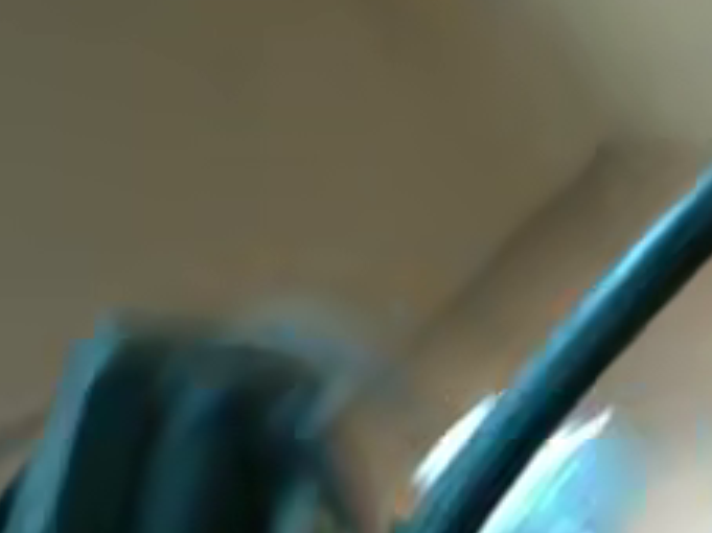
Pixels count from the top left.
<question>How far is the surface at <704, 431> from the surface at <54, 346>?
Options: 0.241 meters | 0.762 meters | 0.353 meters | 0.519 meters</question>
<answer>0.519 meters</answer>
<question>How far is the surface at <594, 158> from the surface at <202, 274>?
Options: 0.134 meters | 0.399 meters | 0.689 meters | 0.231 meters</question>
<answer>0.399 meters</answer>
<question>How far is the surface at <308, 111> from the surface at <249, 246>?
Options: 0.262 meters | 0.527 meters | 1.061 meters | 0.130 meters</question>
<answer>0.130 meters</answer>
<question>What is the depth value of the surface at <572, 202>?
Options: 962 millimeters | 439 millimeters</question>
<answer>962 millimeters</answer>
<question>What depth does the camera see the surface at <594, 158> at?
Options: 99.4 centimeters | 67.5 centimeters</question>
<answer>99.4 centimeters</answer>
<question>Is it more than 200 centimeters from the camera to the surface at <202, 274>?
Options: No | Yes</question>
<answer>No</answer>
